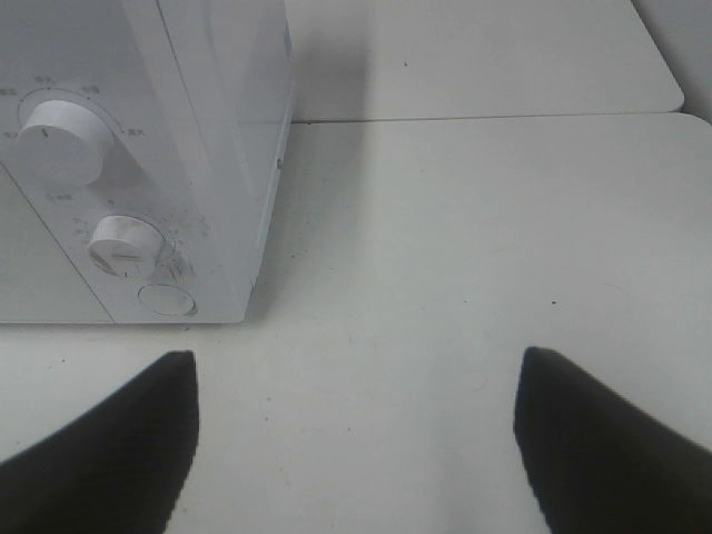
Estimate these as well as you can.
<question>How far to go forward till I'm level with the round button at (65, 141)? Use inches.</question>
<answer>About 5.9 inches</answer>
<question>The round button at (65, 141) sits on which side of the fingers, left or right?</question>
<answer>Left</answer>
